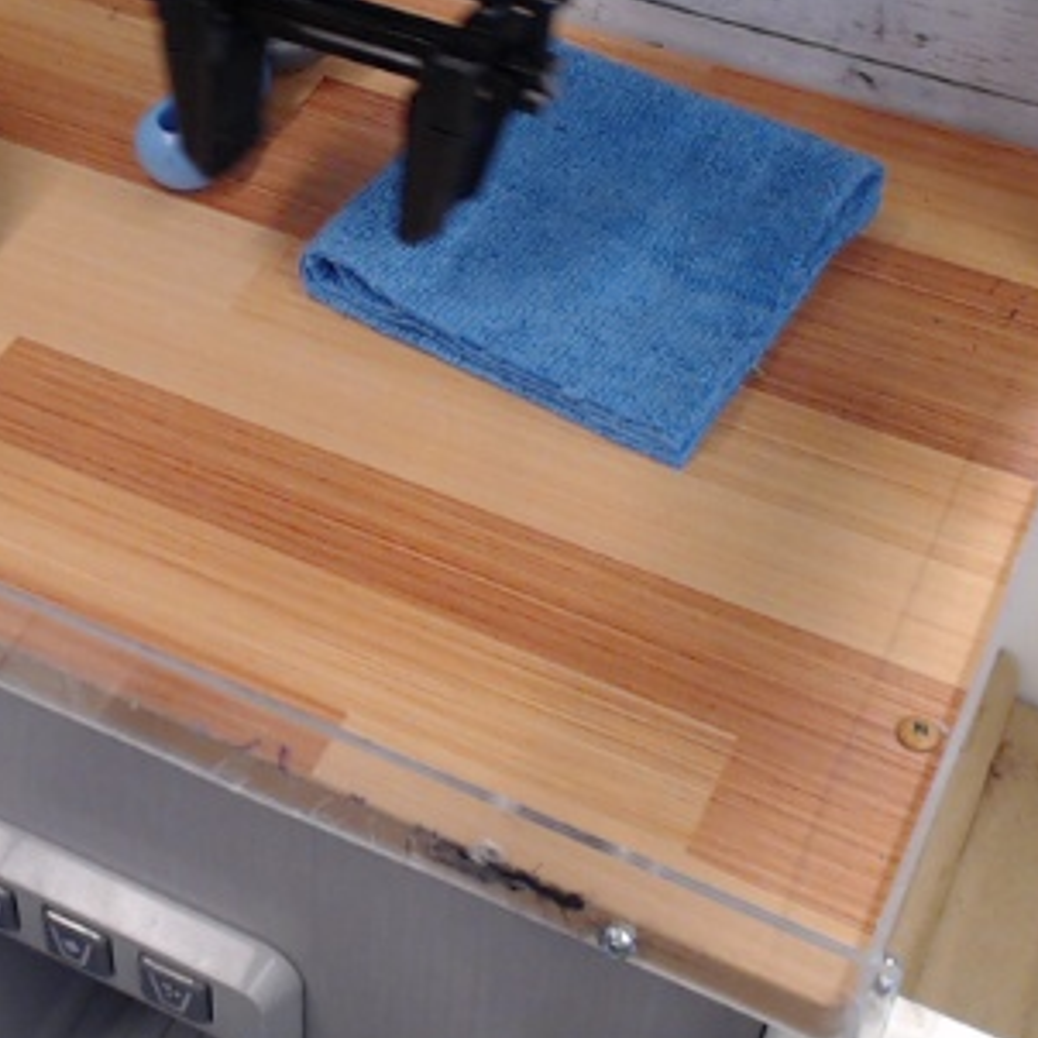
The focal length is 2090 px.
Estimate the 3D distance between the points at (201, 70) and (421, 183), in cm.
5.7
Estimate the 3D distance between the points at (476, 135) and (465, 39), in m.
0.021
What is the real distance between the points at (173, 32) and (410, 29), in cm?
5.5
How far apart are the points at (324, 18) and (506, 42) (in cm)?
4.2
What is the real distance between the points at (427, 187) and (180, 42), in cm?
6.6
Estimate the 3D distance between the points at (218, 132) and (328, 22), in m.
0.041
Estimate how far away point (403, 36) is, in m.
0.457
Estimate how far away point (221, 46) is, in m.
0.475
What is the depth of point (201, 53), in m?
0.474
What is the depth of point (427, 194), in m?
0.466
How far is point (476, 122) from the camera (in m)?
0.450
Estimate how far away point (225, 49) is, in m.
0.477
